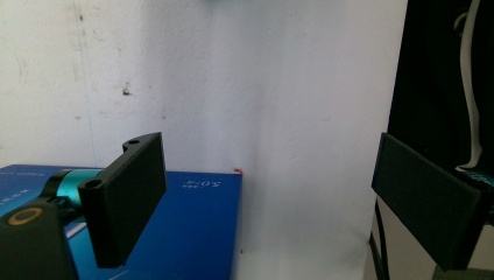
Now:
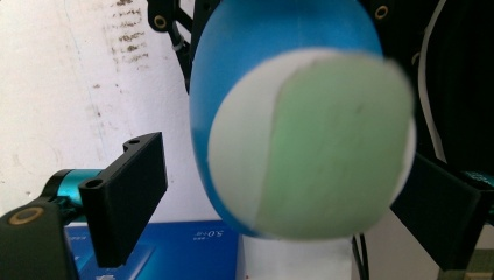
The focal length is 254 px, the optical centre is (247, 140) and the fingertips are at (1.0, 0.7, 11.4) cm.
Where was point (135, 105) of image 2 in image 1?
[129, 11]
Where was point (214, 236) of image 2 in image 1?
[209, 186]
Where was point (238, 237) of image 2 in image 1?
[239, 188]
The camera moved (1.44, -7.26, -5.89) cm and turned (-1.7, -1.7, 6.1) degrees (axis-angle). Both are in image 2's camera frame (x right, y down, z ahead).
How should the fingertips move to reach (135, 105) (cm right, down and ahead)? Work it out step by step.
Match in image 1: (129, 11)
Lens distortion: small
Without the rotation = (129, 11) rotated by (1.7, 1.7, -6.1) degrees = (123, 16)
Shift in y = 16 - 105 = -89 px
Pixels from centre = 16 - 140 = -124 px
Depth = (focal length · move down - pixels from centre · move ahead) / shift = (254 · (-7.26) - (-124) · (-5.89)) / (-89) = (-1844.04 - 730.36) / (-89) = -2574.4 / (-89) = 28.9 cm
Right of the camera = (x - centre x) · depth / focal length = (135 - 247) · 28.9 / 254 = -12.7 cm
Down from the camera = (y - centre y) · depth / focal length = (105 - 140) · 28.9 / 254 = -4.0 cm
Offset = (right, down, depth) - fingertips = (-12.7, -4.0, 28.9) - (1.0, 0.7, 11.4) = (-13.7, -4.7, 17.5) cm
If I closed now, would that point be between the fingertips? no
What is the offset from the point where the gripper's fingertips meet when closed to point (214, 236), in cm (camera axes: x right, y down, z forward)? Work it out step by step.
Match in image 1: (209, 186)
Lens distortion: small
Without the rotation = (209, 186) rotated by (1.7, 1.7, -6.1) degrees = (221, 181)
Shift in y = 181 - 236 = -55 px
Pixels from centre = 181 - 140 = 41 px
Depth = (focal length · move down - pixels from centre · move ahead) / shift = (254 · (-7.26) - 41 · (-5.89)) / (-55) = (-1844.04 - (-241.49)) / (-55) = -1602.55 / (-55) = 29.1 cm
Right of the camera = (x - centre x) · depth / focal length = (214 - 247) · 29.1 / 254 = -3.8 cm
Down from the camera = (y - centre y) · depth / focal length = (236 - 140) · 29.1 / 254 = 11.0 cm
Offset = (right, down, depth) - fingertips = (-3.8, 11.0, 29.1) - (1.0, 0.7, 11.4) = (-4.8, 10.3, 17.7) cm
If I closed now, would that point be between the fingertips? no
